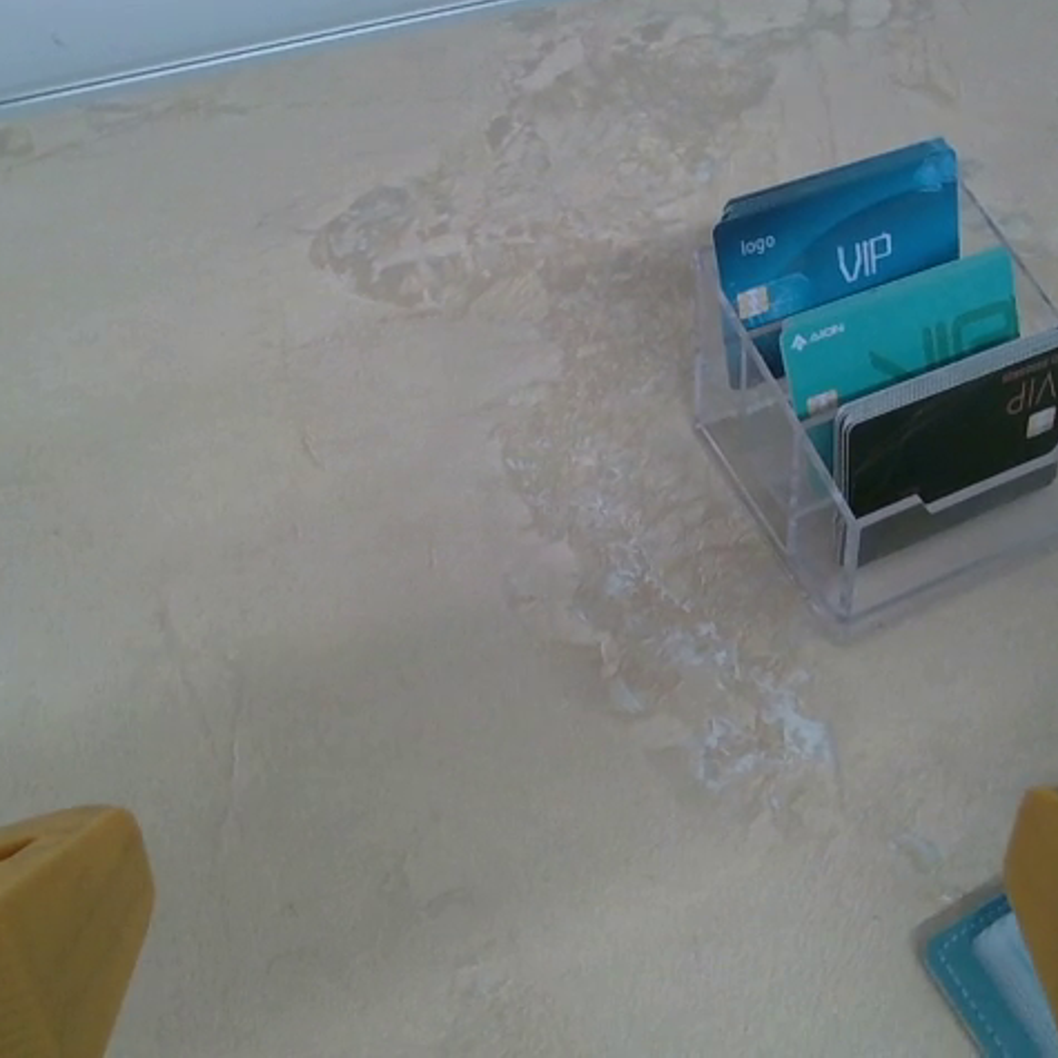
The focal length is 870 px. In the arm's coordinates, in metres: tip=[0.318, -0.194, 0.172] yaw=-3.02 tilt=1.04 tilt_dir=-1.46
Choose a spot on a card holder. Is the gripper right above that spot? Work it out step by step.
Card holder: pixel (865, 569)
Going straight down, the gripper lands at: (554, 982)
Gap right in the image ~ 0.101 m
Gap up in the image ~ 0.122 m
Image right, in the arm's axes = (cos(yaw), sin(yaw)) = (cos(-3.02), sin(-3.02)) = (-0.993, -0.121)
Image up, in the arm's axes = (-sin(yaw), cos(yaw)) = (0.121, -0.993)
Move = gap right * image right + gap up * image up = 0.101 * (-0.993, -0.121) + 0.122 * (0.121, -0.993) = (-0.086, -0.133) m
New position = tip + move = (0.318, -0.194) + (-0.086, -0.133) = (0.232, -0.327) m
Distance to move = sqrt((-0.086)**2 + (-0.133)**2) = 0.158 m
Lined up (within 0.02 m)? 0.158 >= 0.02, so no
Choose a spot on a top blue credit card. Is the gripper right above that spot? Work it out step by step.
Top blue credit card: pixel (840, 232)
Going straight down, the gripper lands at: (554, 982)
Gap right in the image ~ 0.090 m
Gap up in the image ~ 0.207 m
Image right, in the arm's axes = (cos(yaw), sin(yaw)) = (cos(-3.02), sin(-3.02)) = (-0.993, -0.121)
Image up, in the arm's axes = (-sin(yaw), cos(yaw)) = (0.121, -0.993)
Move = gap right * image right + gap up * image up = 0.090 * (-0.993, -0.121) + 0.207 * (0.121, -0.993) = (-0.064, -0.216) m
New position = tip + move = (0.318, -0.194) + (-0.064, -0.216) = (0.254, -0.410) m
Distance to move = sqrt((-0.064)**2 + (-0.216)**2) = 0.225 m
Lined up (within 0.02 m)? 0.225 >= 0.02, so no
